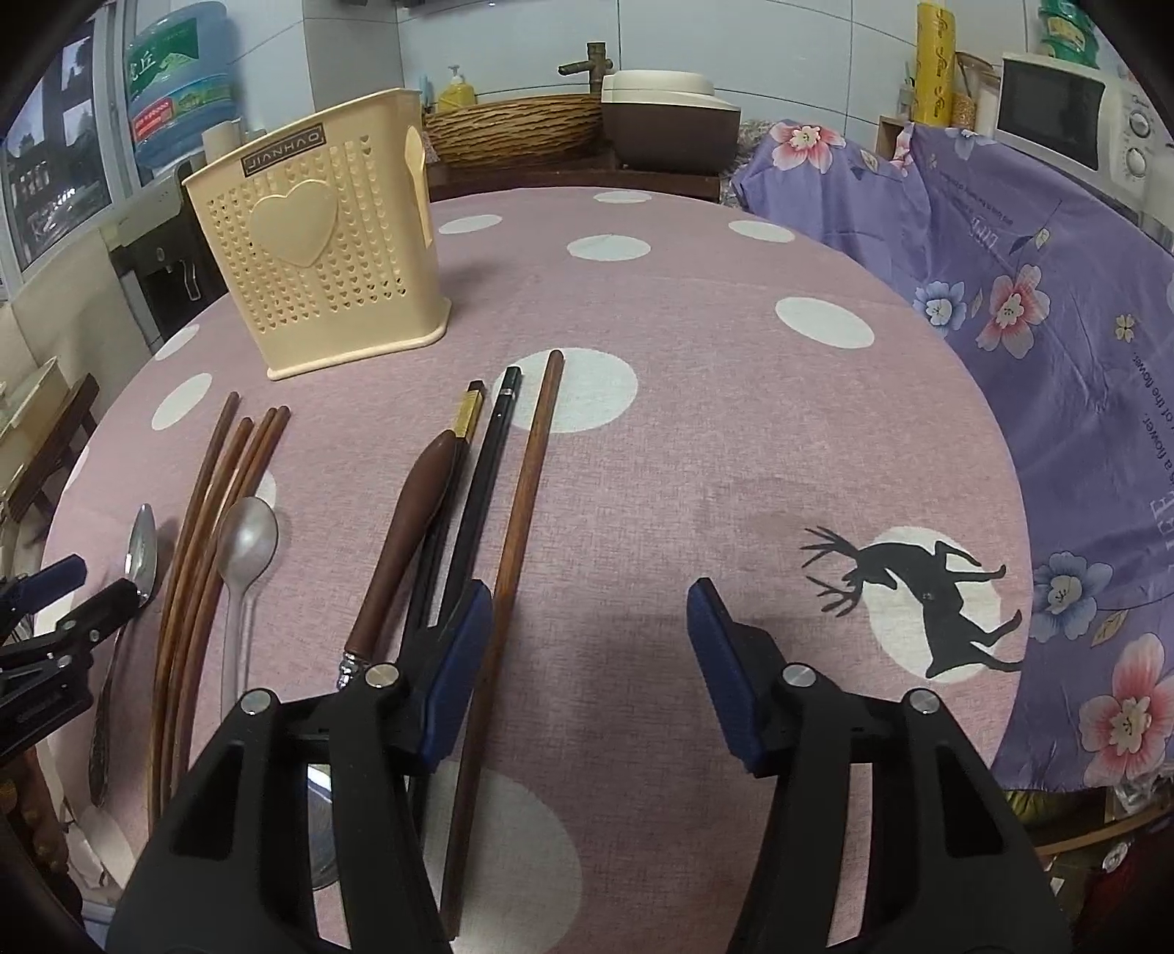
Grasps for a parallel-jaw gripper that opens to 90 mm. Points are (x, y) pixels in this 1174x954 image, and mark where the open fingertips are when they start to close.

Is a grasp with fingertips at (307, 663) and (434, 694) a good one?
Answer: No

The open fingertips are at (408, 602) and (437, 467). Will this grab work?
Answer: No

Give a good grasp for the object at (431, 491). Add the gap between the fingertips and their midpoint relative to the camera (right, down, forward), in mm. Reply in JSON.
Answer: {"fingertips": [[370, 545], [451, 562]], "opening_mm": 35, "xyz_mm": [-64, 28, 149]}

